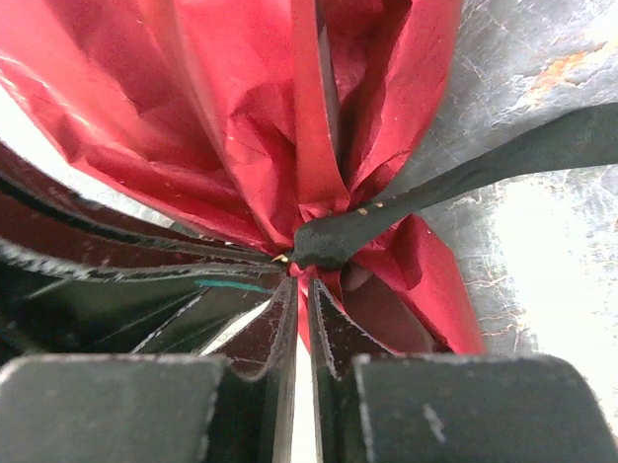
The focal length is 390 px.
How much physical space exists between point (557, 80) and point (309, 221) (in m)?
0.12

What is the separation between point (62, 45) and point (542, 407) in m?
0.23

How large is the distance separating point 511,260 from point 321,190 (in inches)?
3.94

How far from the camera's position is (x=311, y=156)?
14.3 centimetres

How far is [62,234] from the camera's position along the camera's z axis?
10.0 cm

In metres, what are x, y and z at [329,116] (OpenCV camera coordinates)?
(0.007, -0.041, 0.140)

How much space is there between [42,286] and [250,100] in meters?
0.09

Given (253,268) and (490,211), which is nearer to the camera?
(253,268)

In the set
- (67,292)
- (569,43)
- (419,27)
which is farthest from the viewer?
(569,43)

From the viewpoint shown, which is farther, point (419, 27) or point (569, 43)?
point (569, 43)

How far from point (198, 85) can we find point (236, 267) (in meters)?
0.07

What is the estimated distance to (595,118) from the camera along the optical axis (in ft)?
0.52

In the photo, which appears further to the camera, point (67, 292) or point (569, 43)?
point (569, 43)

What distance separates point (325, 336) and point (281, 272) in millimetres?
72

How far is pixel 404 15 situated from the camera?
0.14m

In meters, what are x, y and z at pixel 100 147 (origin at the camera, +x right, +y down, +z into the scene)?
(-0.111, -0.045, 0.204)

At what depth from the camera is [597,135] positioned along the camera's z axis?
0.16 metres

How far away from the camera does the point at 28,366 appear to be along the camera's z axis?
34mm

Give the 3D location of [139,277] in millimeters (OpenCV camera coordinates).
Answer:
(-49, 13, 111)

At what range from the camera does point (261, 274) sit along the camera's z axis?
0.15m

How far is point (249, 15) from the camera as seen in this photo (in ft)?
0.42

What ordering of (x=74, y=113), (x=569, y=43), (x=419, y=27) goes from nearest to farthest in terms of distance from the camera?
(x=419, y=27) → (x=569, y=43) → (x=74, y=113)

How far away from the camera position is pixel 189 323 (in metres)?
0.14
